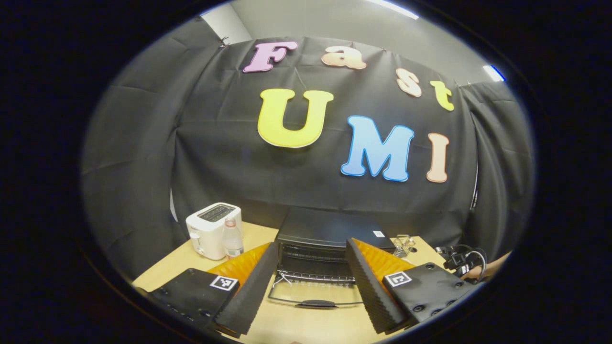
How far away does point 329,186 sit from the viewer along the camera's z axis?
0.676m

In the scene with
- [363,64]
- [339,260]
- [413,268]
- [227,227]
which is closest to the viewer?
[413,268]

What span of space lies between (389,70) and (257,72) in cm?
73.2

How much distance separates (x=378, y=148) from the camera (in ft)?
2.081

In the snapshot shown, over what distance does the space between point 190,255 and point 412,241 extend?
33.90 inches

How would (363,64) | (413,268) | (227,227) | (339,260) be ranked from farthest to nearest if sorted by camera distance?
(363,64), (339,260), (227,227), (413,268)

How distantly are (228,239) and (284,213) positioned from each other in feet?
1.217

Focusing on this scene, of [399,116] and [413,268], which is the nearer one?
[413,268]

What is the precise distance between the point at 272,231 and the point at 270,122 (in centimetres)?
58.5

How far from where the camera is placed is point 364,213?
68.7cm

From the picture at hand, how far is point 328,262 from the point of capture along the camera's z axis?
452 millimetres

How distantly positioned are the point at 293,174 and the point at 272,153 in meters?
0.144

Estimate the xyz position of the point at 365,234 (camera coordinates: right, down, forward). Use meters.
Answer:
(0.174, 0.202, 0.403)

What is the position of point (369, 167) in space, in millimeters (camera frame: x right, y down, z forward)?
(284, -41, 654)

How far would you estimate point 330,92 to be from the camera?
24.21 inches

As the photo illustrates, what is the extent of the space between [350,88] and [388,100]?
0.204 metres

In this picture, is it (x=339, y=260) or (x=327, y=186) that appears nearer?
(x=339, y=260)

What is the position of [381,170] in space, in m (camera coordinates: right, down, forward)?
(0.348, -0.025, 0.652)

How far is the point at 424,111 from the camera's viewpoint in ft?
1.906

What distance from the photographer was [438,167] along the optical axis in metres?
0.620

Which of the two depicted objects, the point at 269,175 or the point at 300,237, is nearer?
the point at 300,237

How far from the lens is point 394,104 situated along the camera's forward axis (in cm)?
59.6

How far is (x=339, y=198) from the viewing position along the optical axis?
68.3 centimetres
